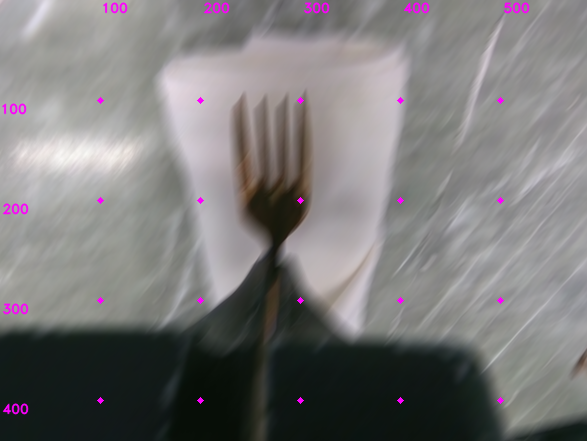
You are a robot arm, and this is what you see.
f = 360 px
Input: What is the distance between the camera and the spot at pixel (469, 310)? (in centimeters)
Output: 27.0
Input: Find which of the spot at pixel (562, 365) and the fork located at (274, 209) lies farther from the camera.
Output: spot at pixel (562, 365)
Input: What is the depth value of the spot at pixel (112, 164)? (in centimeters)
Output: 15.3
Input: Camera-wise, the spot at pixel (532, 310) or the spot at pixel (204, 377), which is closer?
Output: spot at pixel (204, 377)
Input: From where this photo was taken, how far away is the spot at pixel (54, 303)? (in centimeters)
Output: 17.9
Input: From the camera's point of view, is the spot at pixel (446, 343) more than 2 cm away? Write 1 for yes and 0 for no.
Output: 1
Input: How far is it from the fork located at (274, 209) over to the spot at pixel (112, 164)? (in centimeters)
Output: 7.8
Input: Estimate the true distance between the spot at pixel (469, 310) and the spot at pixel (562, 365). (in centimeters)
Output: 18.0
